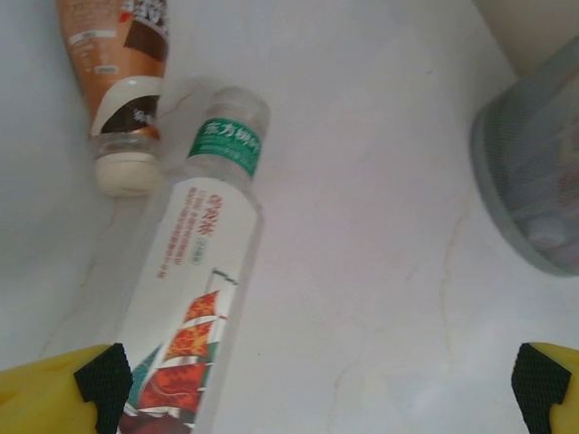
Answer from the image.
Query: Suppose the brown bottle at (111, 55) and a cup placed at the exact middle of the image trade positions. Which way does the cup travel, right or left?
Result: left
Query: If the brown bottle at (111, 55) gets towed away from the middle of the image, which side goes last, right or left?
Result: right
